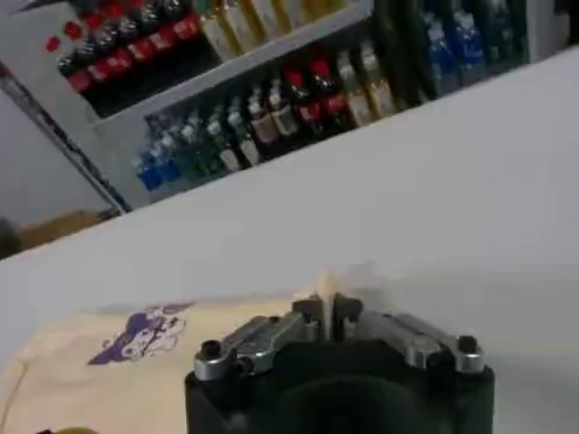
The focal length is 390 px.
camera-to-spot at (100, 105) distance = 1214 mm
camera-to-spot at (308, 143) distance = 1226 mm
camera-to-spot at (63, 382) distance = 296 mm
